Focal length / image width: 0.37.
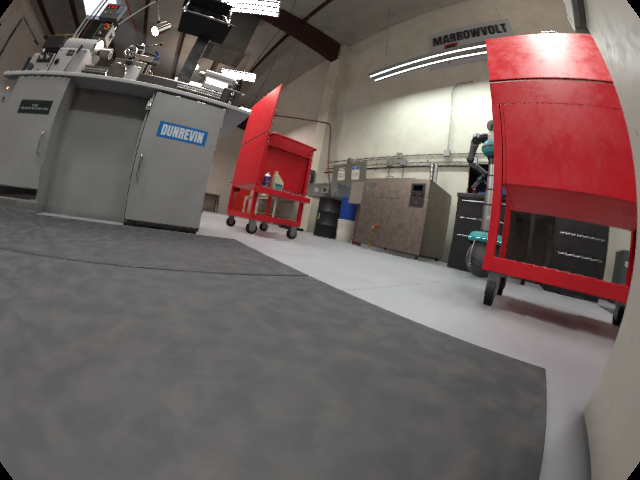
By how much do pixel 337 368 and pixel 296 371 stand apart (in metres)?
0.054

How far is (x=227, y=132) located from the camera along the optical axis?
1.725m

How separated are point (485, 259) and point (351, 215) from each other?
3096 millimetres

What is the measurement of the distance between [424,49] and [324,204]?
4.097 metres

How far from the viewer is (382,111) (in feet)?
14.293

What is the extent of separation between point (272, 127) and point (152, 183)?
8592 millimetres

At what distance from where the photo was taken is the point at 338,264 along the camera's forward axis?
121.8 cm

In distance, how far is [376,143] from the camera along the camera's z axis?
4440 millimetres

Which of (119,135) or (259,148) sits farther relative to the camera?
(259,148)

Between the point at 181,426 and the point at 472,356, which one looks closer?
the point at 181,426

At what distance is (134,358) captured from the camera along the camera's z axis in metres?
0.174

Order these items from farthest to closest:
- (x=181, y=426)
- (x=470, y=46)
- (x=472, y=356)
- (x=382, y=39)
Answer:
1. (x=382, y=39)
2. (x=470, y=46)
3. (x=472, y=356)
4. (x=181, y=426)

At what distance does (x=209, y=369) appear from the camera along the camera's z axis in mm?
208

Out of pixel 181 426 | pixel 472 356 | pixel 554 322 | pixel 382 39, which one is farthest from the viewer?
pixel 382 39

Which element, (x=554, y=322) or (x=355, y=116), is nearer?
(x=554, y=322)

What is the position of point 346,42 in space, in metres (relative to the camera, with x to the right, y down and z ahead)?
(0.788, -5.873, 5.218)

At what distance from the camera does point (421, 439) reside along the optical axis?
0.475 ft

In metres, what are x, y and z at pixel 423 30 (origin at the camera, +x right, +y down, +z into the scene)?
(2.352, -4.760, 3.444)

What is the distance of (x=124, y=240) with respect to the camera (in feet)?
2.213

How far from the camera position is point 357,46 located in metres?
5.120

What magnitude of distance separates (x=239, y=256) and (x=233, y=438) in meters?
0.813

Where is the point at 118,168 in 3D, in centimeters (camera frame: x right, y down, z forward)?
(-125.8, -44.6, 103.6)

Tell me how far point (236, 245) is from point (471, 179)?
9.616 ft
